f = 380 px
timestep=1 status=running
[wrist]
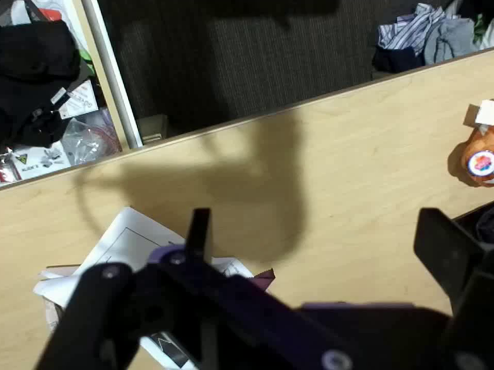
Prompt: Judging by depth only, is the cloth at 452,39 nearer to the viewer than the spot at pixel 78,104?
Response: No.

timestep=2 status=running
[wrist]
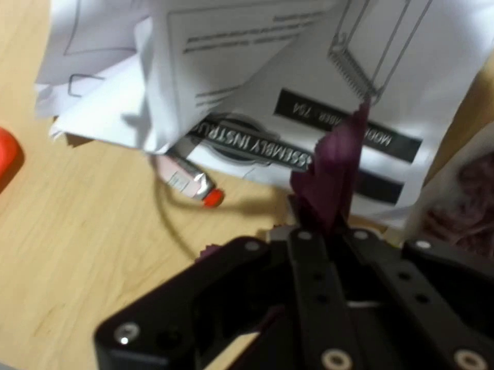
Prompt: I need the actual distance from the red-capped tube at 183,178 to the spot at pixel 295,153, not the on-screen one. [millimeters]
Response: 87 millimetres.

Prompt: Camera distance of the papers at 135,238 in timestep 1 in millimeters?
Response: 530 millimetres.

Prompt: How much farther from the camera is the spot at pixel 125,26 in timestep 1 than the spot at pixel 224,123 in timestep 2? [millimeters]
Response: 920 millimetres.

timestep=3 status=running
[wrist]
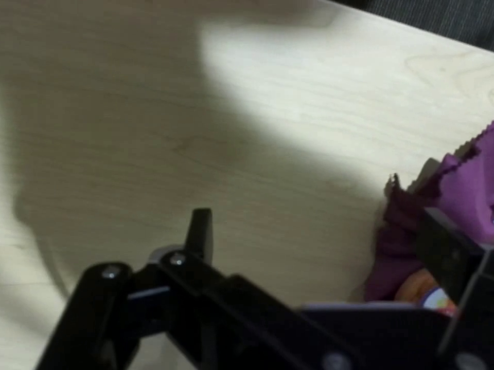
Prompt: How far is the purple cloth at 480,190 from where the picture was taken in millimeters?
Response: 235 millimetres.

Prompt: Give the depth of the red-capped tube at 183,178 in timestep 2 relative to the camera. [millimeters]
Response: 287 millimetres.

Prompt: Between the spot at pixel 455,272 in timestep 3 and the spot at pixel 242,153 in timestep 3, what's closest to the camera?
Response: The spot at pixel 455,272 in timestep 3.

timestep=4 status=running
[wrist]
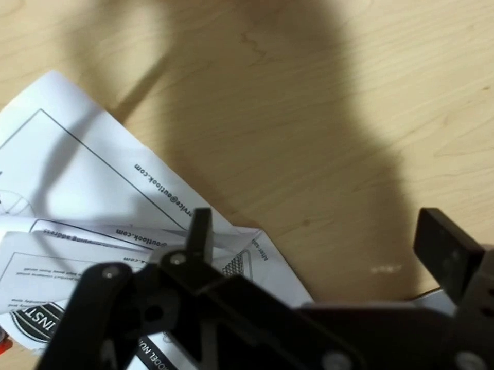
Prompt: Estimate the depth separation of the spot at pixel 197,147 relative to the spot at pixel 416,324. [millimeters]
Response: 193 millimetres.

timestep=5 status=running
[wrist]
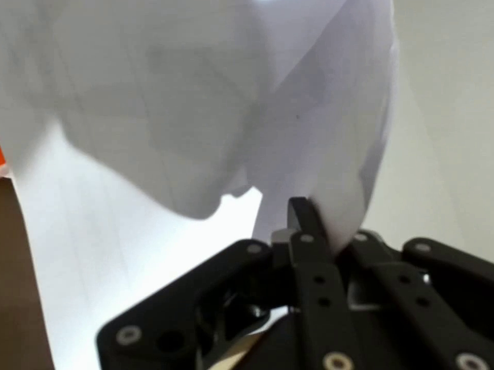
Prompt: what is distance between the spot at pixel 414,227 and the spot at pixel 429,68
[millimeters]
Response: 562 millimetres.

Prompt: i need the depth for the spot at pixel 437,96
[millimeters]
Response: 1324 millimetres.

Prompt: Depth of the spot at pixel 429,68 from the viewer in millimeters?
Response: 1328 millimetres.

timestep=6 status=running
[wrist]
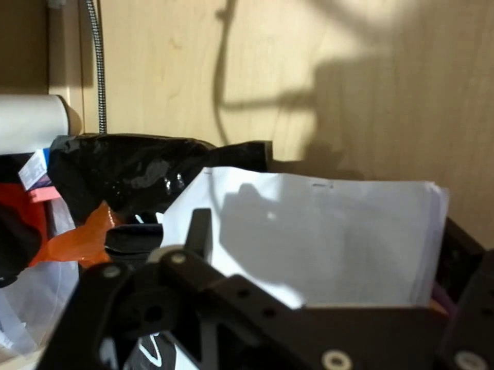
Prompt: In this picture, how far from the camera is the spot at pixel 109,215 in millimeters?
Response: 364 millimetres.

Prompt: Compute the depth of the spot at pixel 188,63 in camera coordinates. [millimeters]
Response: 308 millimetres.

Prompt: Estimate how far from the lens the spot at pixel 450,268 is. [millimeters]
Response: 136 millimetres.

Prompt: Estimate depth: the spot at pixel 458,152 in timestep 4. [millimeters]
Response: 313 millimetres.

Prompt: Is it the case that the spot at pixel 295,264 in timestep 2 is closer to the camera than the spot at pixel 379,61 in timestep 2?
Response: Yes.

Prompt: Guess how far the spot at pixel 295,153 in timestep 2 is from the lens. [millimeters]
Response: 291 millimetres.

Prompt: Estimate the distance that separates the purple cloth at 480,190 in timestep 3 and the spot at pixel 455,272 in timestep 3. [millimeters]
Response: 129 millimetres.

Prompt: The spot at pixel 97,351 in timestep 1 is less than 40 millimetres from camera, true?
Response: No.

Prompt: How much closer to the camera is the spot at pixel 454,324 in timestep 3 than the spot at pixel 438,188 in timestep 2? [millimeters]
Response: 227 millimetres.

